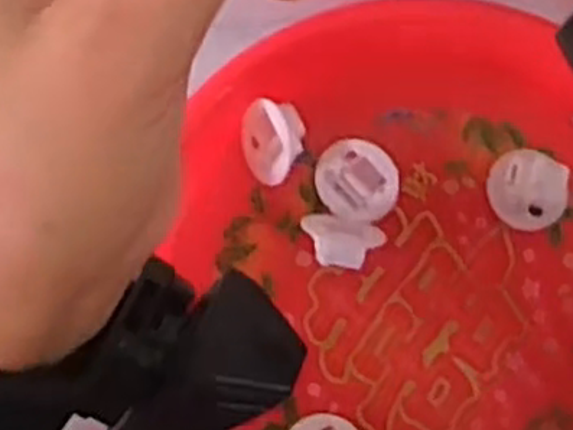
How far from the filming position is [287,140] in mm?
388

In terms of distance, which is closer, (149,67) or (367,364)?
(149,67)

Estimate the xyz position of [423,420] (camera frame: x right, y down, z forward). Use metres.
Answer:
(0.055, 0.083, 0.398)

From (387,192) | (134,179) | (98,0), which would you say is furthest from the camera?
(387,192)

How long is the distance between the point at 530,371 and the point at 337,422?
0.08 m

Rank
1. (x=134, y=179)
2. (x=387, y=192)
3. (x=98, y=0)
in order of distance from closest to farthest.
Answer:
1. (x=98, y=0)
2. (x=134, y=179)
3. (x=387, y=192)

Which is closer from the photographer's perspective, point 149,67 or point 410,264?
point 149,67

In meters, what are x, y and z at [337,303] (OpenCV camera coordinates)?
(0.020, 0.036, 0.402)

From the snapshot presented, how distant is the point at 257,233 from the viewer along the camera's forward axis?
0.41 m

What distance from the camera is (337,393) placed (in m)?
0.40

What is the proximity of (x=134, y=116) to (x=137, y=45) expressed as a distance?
0.048ft

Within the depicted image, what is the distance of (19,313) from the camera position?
7.90 inches

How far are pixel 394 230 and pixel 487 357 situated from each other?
0.06 meters

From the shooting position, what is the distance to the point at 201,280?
1.343 ft

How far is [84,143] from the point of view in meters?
0.18

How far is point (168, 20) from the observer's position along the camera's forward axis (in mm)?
170

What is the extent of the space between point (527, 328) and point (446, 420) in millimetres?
50

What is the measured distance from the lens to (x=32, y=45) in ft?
0.57

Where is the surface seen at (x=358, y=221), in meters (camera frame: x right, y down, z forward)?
(0.029, 0.003, 0.397)

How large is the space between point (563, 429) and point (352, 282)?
0.10m

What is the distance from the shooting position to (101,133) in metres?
0.18

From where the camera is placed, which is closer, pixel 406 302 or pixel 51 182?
pixel 51 182
